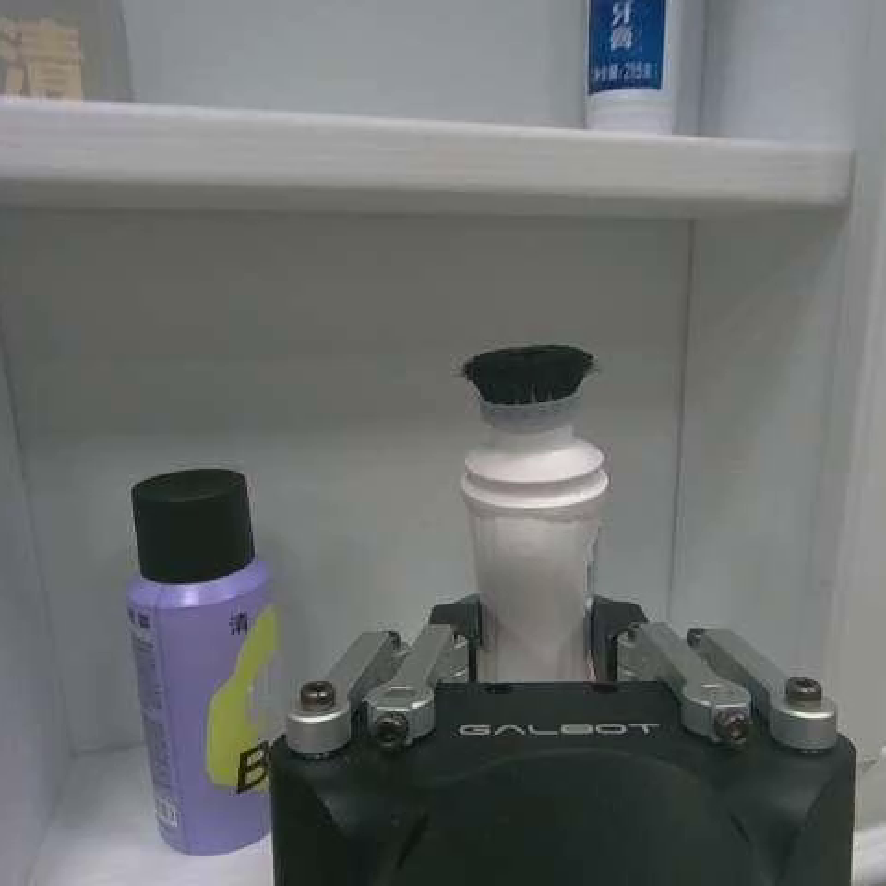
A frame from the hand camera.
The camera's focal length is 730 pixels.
<question>wondering how long the purple bottle is
[cm]</question>
<answer>Around 12.2 centimeters.</answer>
<question>The purple bottle @ (202, 610) to the black cap @ (192, 526), how far in cm?</question>
<answer>Around 2.5 centimeters.</answer>
